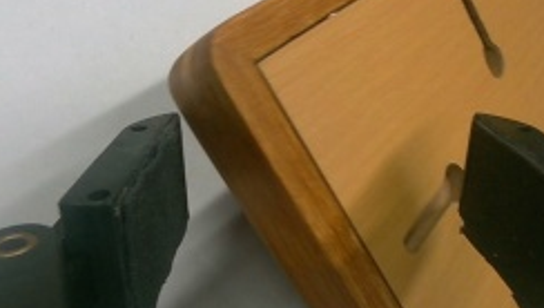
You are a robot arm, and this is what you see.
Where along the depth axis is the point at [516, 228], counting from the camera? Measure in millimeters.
It's 81 millimeters away.
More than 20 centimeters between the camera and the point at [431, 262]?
no
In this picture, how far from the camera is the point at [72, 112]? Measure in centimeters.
About 14.0 centimeters.
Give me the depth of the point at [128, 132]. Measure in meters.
It's roughly 0.095 meters from the lens.
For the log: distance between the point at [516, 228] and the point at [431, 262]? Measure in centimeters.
Looks like 2.1 centimeters.
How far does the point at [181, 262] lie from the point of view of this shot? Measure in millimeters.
Maybe 128 millimeters.
